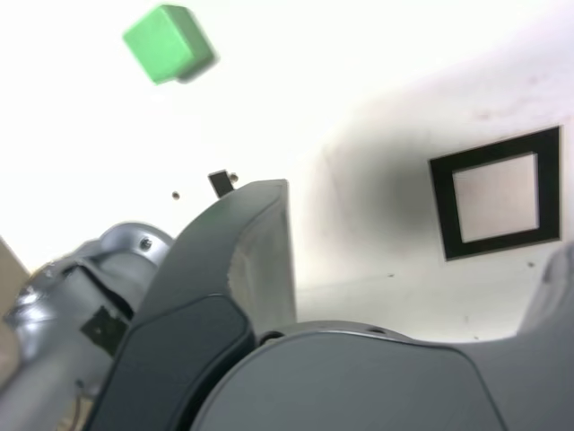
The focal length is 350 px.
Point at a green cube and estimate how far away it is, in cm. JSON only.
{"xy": [166, 40], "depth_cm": 23.7}
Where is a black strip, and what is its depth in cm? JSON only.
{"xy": [543, 144], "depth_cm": 27.2}
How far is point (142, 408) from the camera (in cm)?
5.9
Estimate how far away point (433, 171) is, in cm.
29.4
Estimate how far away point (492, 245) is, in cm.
31.9
